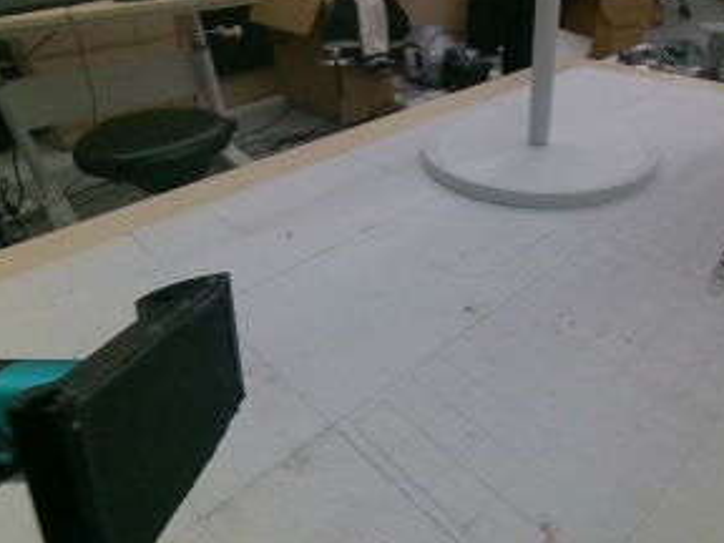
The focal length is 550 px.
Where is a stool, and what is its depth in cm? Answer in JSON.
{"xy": [149, 149], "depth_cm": 106.5}
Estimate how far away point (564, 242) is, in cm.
38.5
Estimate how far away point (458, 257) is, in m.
0.371
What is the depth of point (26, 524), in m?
0.216
